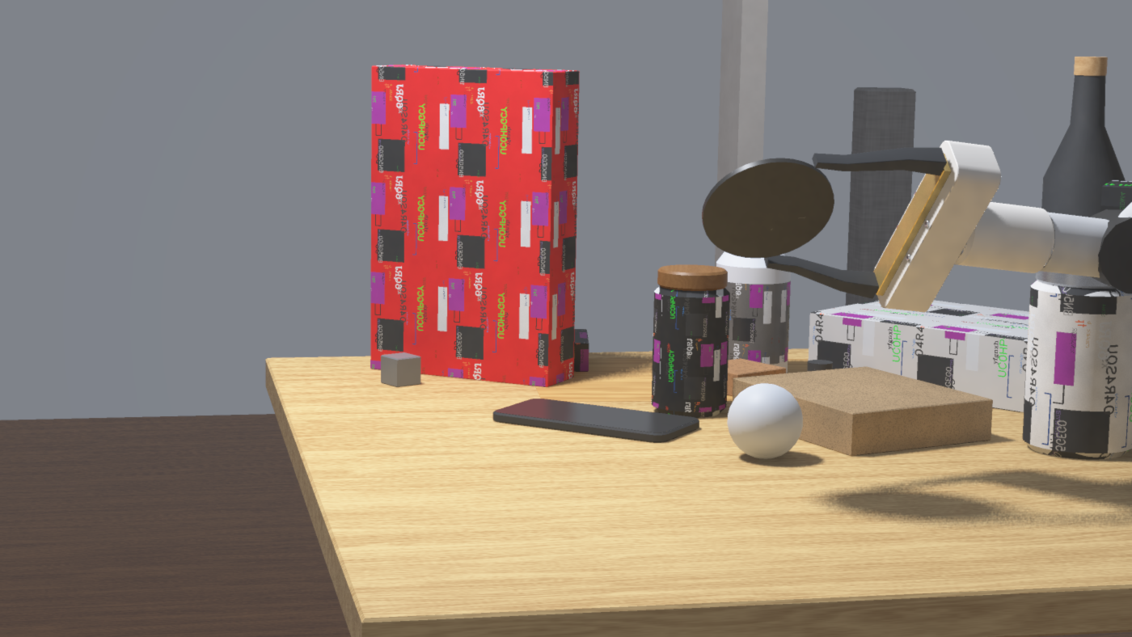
Looking at the phone at 597,420 and the coaster at 767,208, what sits nearer the lens is the coaster.
From where the picture was taken, the point at 851,297 is about 10.3 feet away.
From where the picture was taken, the point at 432,108 is about 6.0 feet away.
The point at 846,436 is at a depth of 5.1 feet.
In the real scene, the jar at 1078,369 and the point at 851,297 are separated by 5.2 feet, point to point.
The jar at 1078,369 appears at a camera distance of 5.1 feet.
From where the picture was taken, the point at 402,108 is about 6.0 feet away.
From the lens, the point at 785,396 is about 5.0 feet away.
